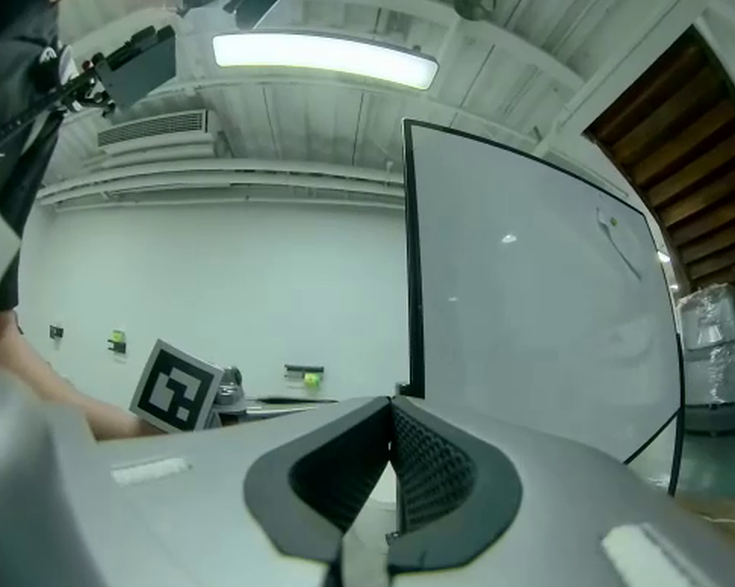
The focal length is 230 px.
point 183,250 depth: 195 centimetres
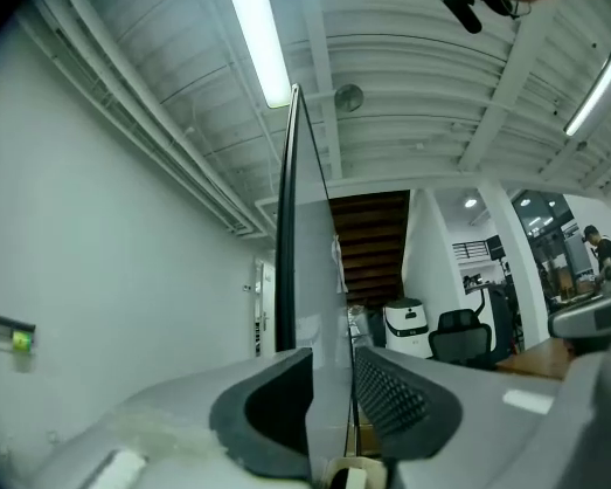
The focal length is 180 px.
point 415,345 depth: 177 centimetres
